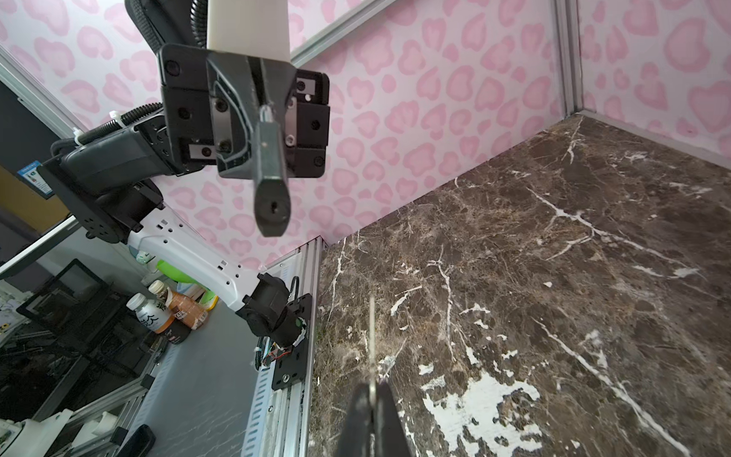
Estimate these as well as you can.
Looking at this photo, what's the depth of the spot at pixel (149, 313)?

approx. 753 mm

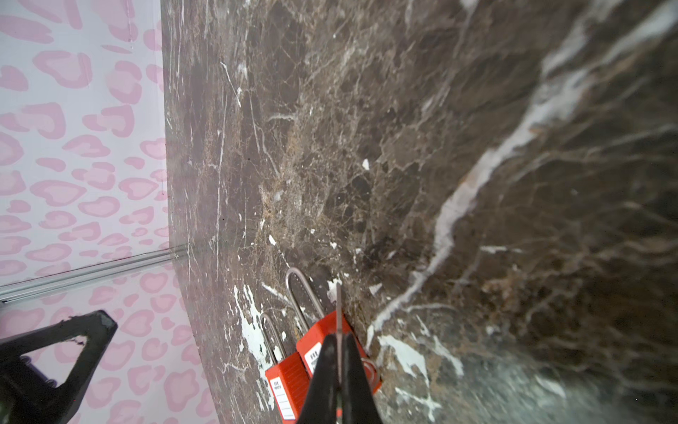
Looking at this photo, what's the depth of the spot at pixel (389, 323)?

approx. 122 mm

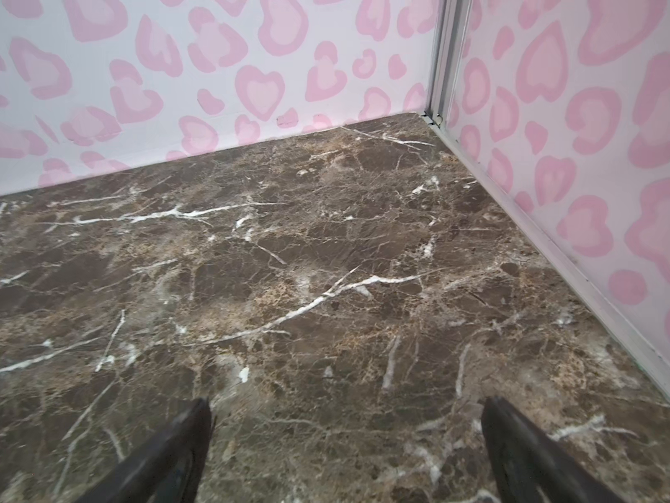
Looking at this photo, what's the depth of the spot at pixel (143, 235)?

approx. 345 mm

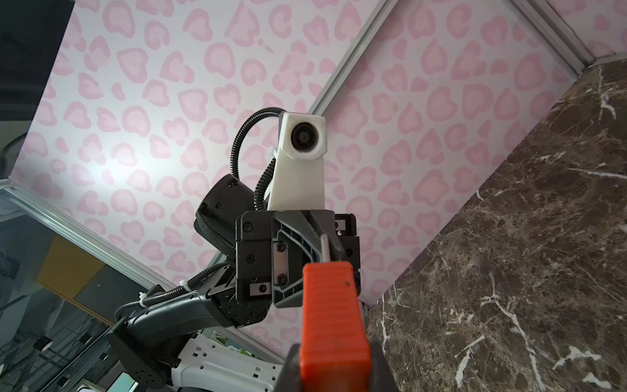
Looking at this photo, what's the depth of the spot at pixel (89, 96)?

approx. 683 mm

